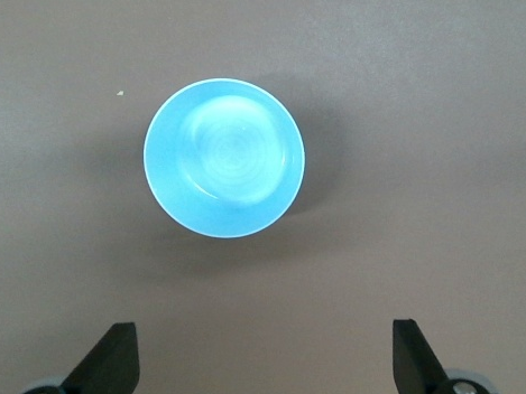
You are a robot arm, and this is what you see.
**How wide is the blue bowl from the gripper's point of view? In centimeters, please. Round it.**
12 cm

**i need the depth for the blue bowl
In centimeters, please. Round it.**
37 cm

